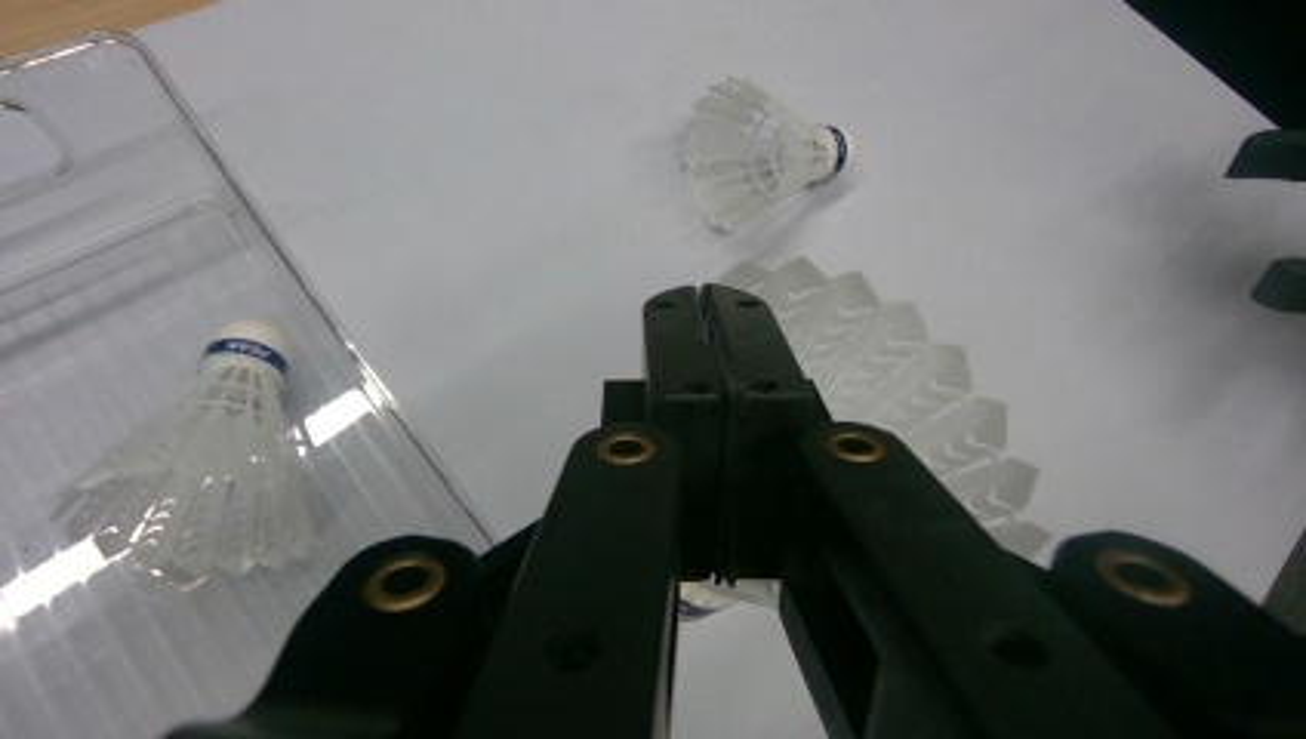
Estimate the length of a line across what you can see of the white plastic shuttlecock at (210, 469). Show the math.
Actual size ≈ 6.5 cm
Endpoints: (155, 417), (303, 556)
Apparent size = √((303 - 155)² + (556 - 417)²) = 203 px
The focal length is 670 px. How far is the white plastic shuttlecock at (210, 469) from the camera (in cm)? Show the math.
Depth = focal length · actual size / apparent size = 670 · 6.5 / 203 = 21.5 cm
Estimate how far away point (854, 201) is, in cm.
33.5
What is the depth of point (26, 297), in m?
0.238
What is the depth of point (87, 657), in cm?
20.3
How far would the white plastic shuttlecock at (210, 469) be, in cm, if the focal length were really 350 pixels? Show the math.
Depth = focal length · actual size / apparent size = 350 · 6.5 / 203 = 11.2 cm
